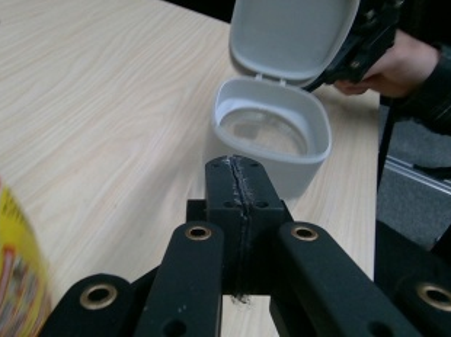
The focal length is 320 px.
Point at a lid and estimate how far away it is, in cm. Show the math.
Pixel: (290, 21)
Endpoints: (230, 37), (345, 37)
Size in pixels = 345 − 230 = 115 px
Actual size ≈ 7.5 cm
Depth = focal length × actual size ÷ size in pixels = 320 × 7.5 ÷ 115 = 20.9 cm
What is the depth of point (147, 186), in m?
0.272
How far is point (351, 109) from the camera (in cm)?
41.1
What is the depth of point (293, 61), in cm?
22.4
